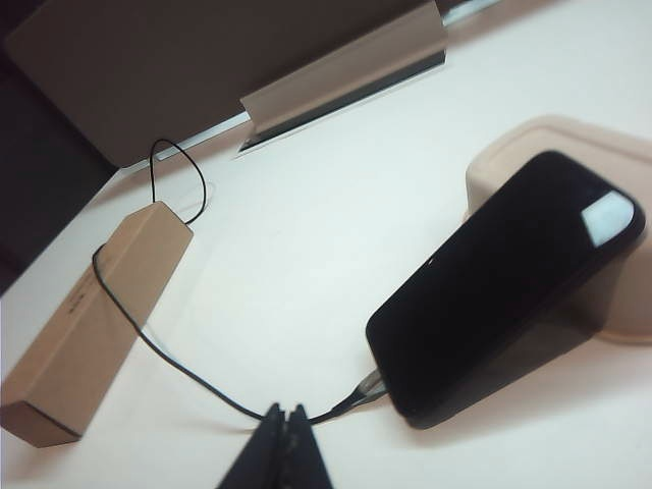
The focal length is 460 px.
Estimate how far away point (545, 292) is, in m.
0.23
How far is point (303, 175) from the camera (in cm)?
60.1
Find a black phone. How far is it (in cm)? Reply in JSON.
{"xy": [455, 335], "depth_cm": 25.7}
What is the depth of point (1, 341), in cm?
72.5
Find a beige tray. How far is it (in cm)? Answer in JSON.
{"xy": [612, 303], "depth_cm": 23.8}
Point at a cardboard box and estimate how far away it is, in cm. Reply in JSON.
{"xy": [55, 387], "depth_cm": 41.7}
